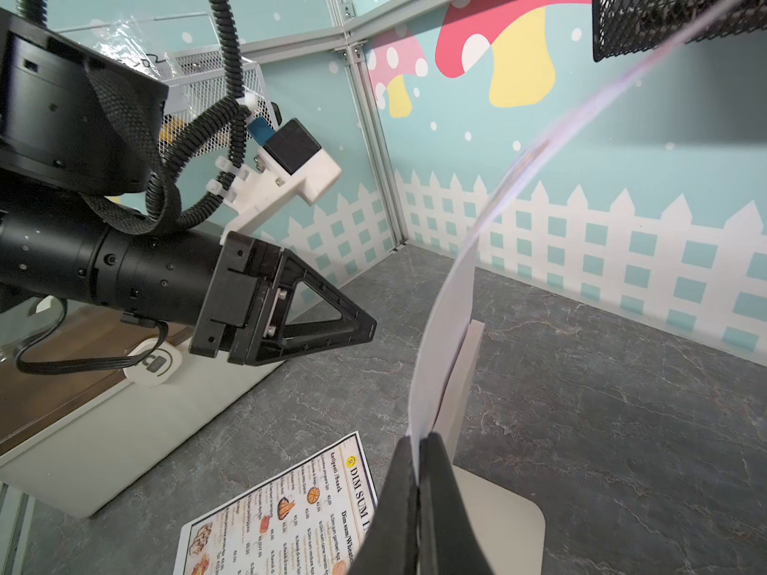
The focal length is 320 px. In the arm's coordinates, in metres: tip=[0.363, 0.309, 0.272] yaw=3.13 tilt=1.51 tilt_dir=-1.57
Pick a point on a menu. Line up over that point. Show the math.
Menu: pixel (290, 528)
Going straight down, the gripper lands at: (421, 462)
Offset right in the picture ≈ -0.191 m
Offset up in the picture ≈ 0.111 m (measured parallel to the ground, though from here the point appears below the landing spot)
Picture right, in the arm's axes = (cos(yaw), sin(yaw)) = (cos(3.13), sin(3.13)) = (-1.000, 0.012)
Picture up, in the arm's axes = (-sin(yaw), cos(yaw)) = (-0.012, -1.000)
Move = offset right * picture right + offset up * picture up = -0.191 * (-1.000, 0.012) + 0.111 * (-0.012, -1.000) = (0.190, -0.113) m
Goal = tip + move = (0.363, 0.309) + (0.190, -0.113) = (0.553, 0.196) m
Distance to move = sqrt(0.190^2 + (-0.113)^2) = 0.221 m
Already lined up (within 0.02 m)? 0.221 >= 0.02, so no
